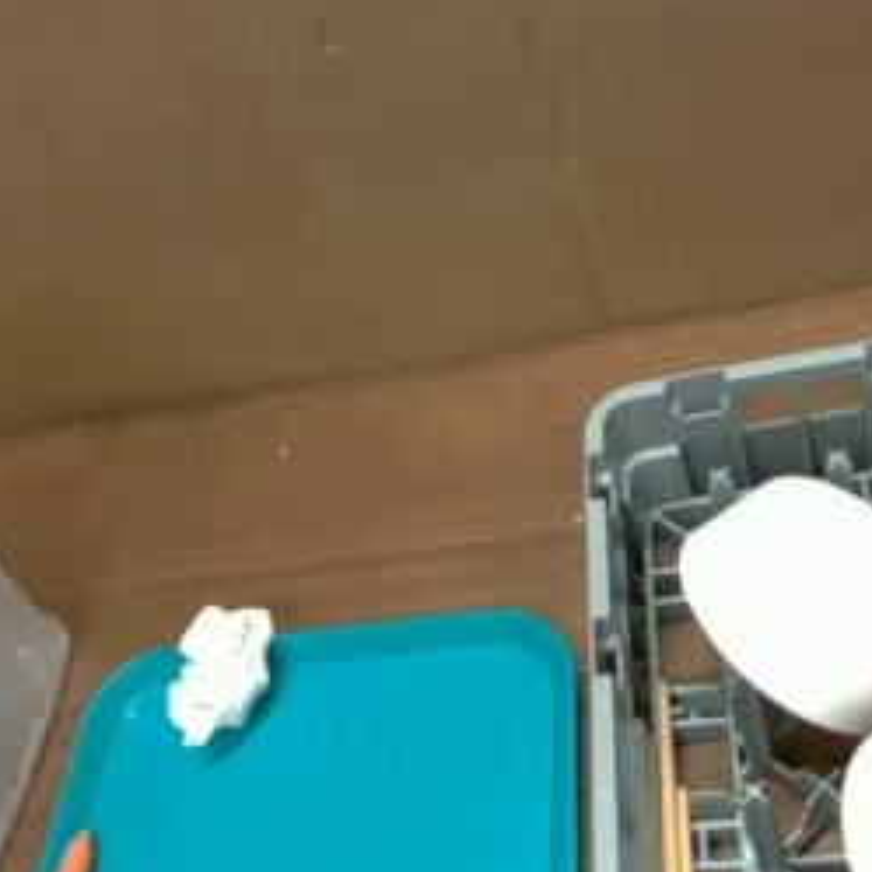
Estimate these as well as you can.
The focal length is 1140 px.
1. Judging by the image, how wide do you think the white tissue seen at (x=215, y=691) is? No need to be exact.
~49 millimeters.
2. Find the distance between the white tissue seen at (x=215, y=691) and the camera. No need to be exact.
~630 millimeters.
